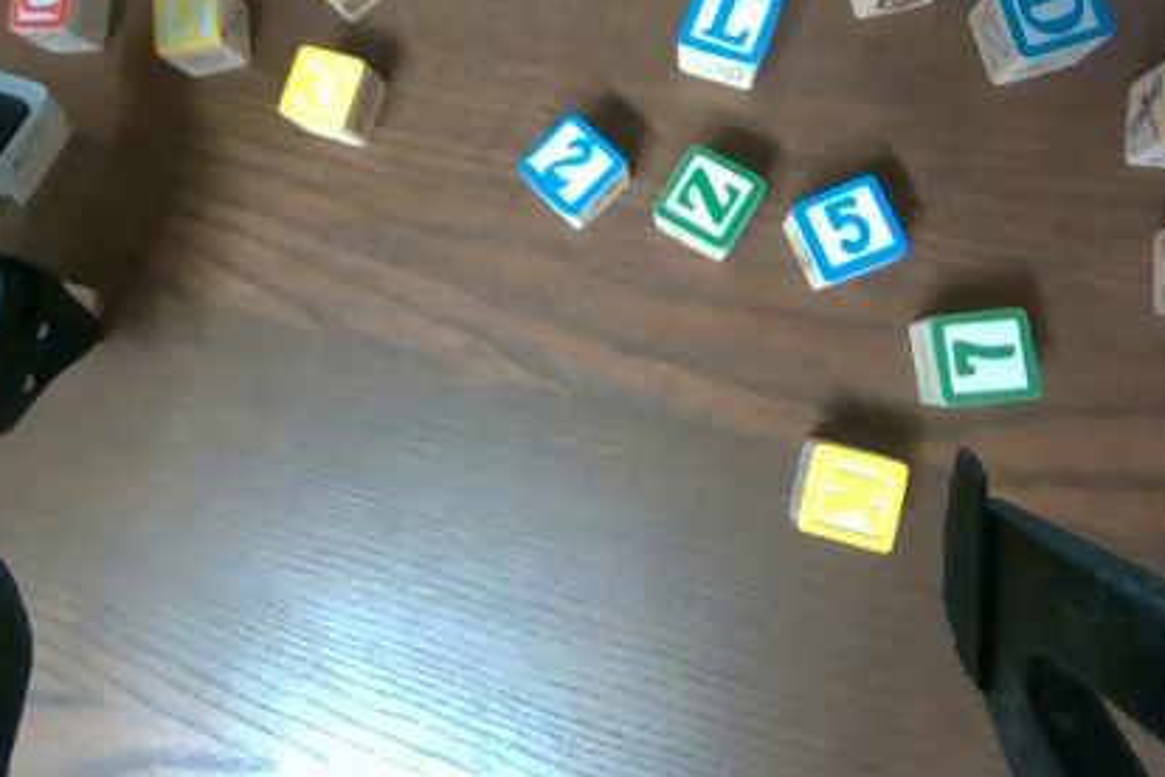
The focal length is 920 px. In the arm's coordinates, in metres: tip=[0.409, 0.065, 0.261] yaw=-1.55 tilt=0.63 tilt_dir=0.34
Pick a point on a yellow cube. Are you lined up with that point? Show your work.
Yellow cube: at (848, 494)
Spot straight below the gripper: (612, 471)
Error right in the image ≈ 0.080 m
Error up in the image ≈ -0.005 m
Image right, in the arm's axes = (cos(yaw), sin(yaw)) = (cos(-1.55), sin(-1.55)) = (0.021, -1.000)
Image up, in the arm's axes = (-sin(yaw), cos(yaw)) = (1.000, 0.021)
Move = error right × image right + error up × image up = 0.080 × (0.021, -1.000) + (-0.005) × (1.000, 0.021) = (-0.003, -0.080) m
Target = tip + move = (0.409, 0.065) + (-0.003, -0.080) = (0.406, -0.015) m
Distance to move = √((-0.003)² + (-0.080)²) = 0.080 m
Lined up (within 0.02 m)? 0.080 ≥ 0.02, so no
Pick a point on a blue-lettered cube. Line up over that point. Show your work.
Blue-lettered cube: at (1042, 21)
Spot straight below the gripper: (612, 471)
Error right in the image ≈ 0.150 m
Error up in the image ≈ 0.153 m
Image right, in the arm's axes = (cos(yaw), sin(yaw)) = (cos(-1.55), sin(-1.55)) = (0.021, -1.000)
Image up, in the arm's axes = (-sin(yaw), cos(yaw)) = (1.000, 0.021)
Move = error right × image right + error up × image up = 0.150 × (0.021, -1.000) + 0.153 × (1.000, 0.021) = (0.156, -0.147) m
Target = tip + move = (0.409, 0.065) + (0.156, -0.147) = (0.565, -0.082) m
Distance to move = √(0.156² + (-0.147)²) = 0.214 m
Lined up before moving (within 0.02 m)? 0.214 ≥ 0.02, so no
